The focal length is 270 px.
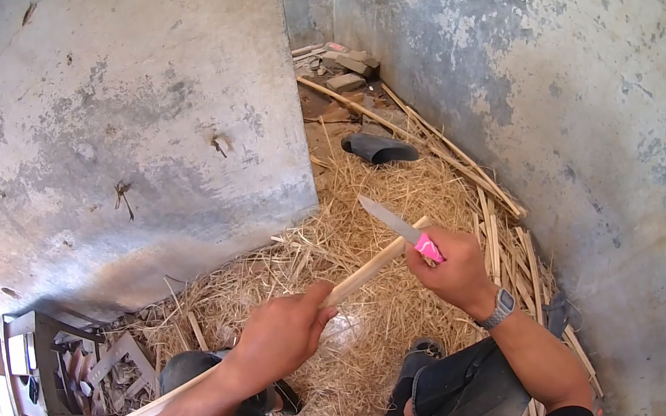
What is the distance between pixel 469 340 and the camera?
68.2 cm

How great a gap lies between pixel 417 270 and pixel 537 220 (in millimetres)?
784

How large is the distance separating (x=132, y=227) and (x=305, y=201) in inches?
20.00

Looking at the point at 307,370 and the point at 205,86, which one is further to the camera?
the point at 307,370

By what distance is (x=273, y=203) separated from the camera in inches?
29.22

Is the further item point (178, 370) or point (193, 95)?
point (193, 95)

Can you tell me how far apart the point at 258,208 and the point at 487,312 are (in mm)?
618

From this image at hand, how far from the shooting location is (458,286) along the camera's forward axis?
0.281 meters

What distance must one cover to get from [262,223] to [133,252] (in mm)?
415

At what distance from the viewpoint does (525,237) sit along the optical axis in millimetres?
802

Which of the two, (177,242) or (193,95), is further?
(177,242)

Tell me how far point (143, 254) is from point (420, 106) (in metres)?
1.303

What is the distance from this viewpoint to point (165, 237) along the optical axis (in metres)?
0.630

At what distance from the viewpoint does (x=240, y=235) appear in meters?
0.789

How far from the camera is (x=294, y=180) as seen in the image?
0.700 meters

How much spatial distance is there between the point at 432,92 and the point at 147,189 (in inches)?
45.18

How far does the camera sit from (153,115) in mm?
371

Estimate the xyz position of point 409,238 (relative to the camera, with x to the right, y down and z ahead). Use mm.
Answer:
(84, 33, 283)

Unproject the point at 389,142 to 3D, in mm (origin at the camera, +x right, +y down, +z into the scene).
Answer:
(193, -228, 884)

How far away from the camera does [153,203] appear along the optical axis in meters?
0.522

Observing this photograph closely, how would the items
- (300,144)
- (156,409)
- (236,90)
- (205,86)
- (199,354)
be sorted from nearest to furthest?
(156,409)
(199,354)
(205,86)
(236,90)
(300,144)

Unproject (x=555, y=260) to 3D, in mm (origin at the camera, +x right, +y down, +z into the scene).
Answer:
(814, 191, 706)

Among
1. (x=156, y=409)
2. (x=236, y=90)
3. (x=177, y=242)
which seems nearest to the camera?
(x=156, y=409)
